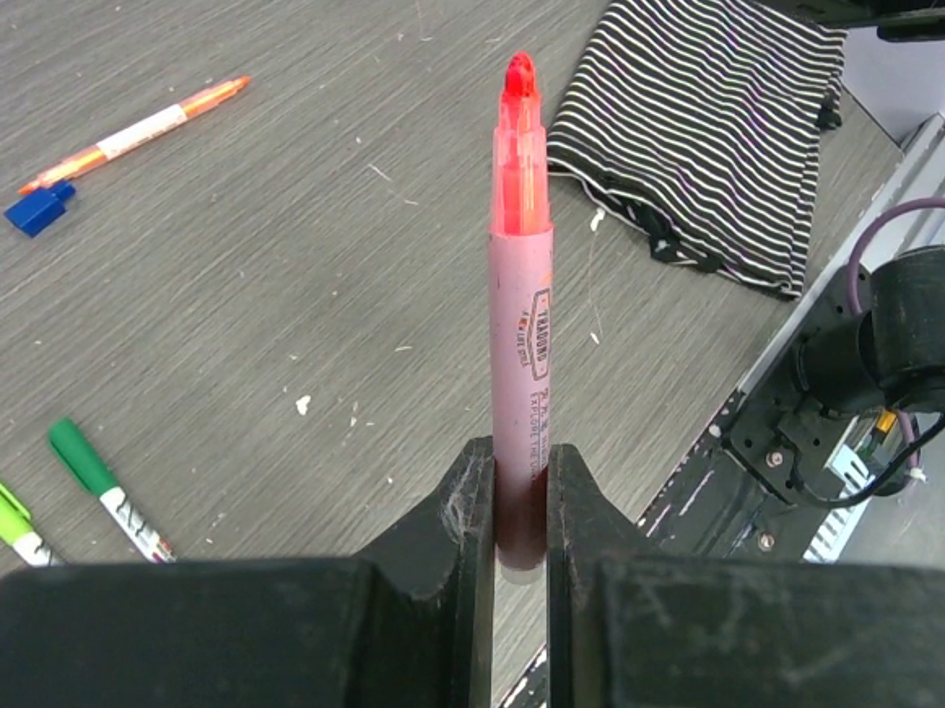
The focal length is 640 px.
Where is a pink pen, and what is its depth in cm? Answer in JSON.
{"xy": [522, 228], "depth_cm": 10.0}
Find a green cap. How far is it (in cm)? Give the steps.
Location: (70, 445)
Opposite edges: (54, 424), (105, 490)
Span in pixels = sqrt((105 - 54)**2 + (490 - 424)**2) = 83 px
Physical span ~ 4.0 cm
Distance = focal length * physical span / span in pixels = 640 * 4.0 / 83 = 30.8 cm
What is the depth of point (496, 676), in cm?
34.7
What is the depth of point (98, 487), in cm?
30.2
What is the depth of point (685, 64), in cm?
48.7
